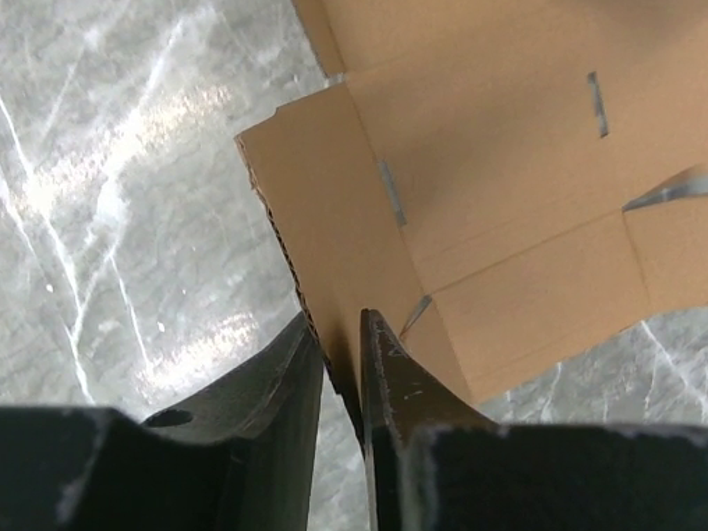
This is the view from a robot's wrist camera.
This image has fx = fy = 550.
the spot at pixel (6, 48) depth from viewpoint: 21 cm
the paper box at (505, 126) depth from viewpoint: 24 cm
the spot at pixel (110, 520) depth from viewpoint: 4 cm
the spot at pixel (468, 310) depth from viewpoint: 26 cm
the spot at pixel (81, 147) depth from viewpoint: 23 cm
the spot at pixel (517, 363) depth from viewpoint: 27 cm
